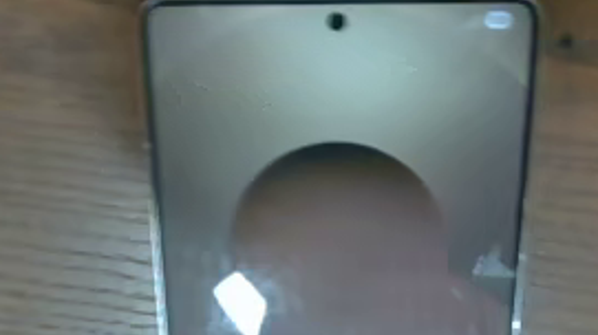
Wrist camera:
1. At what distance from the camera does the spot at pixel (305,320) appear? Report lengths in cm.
approximately 15.3 centimetres
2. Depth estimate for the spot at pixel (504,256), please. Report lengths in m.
approximately 0.148 metres
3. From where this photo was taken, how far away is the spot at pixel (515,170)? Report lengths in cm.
approximately 14.3 centimetres
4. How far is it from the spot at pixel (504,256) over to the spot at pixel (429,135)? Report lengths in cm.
approximately 3.1 centimetres
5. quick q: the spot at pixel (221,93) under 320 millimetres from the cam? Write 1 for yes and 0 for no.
1
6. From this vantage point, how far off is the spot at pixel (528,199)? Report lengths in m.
approximately 0.155 metres
